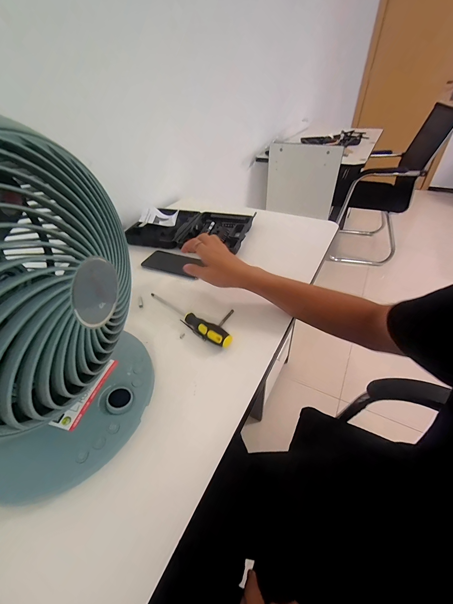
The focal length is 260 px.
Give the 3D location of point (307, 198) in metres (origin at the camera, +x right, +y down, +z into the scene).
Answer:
(0.471, -0.601, 1.504)

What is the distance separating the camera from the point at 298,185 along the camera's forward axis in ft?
4.749

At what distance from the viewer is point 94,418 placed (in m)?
0.314

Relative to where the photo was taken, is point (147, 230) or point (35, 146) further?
point (147, 230)

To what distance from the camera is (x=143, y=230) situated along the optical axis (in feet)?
2.415

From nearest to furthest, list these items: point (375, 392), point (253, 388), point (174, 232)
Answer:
point (253, 388) → point (375, 392) → point (174, 232)

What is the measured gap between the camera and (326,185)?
136.8 cm

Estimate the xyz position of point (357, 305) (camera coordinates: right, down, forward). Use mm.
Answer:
(227, 6, 447)

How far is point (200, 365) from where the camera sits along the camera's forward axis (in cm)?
44.7

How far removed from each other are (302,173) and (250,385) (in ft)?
4.196

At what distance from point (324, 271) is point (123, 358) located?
1774 millimetres

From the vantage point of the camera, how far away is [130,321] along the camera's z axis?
0.498m

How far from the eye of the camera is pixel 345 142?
150.5 centimetres

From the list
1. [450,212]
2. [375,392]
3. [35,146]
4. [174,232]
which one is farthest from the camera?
[450,212]

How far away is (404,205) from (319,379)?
46.30 inches

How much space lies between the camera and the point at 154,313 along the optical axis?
514 mm

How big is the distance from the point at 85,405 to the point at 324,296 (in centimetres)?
40.3

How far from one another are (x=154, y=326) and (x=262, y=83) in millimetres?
1723

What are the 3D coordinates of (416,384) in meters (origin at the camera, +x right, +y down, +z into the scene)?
(0.356, 0.154, 0.483)

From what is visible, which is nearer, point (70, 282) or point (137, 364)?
point (70, 282)

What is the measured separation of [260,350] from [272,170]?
1.278 m

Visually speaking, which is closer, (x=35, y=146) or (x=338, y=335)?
(x=35, y=146)
